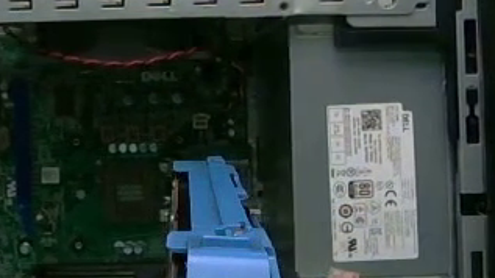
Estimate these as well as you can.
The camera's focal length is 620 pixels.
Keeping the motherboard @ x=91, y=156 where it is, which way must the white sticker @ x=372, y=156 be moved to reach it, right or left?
Left
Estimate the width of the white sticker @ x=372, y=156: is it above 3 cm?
Yes
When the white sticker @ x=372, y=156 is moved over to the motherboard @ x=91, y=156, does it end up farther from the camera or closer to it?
Farther
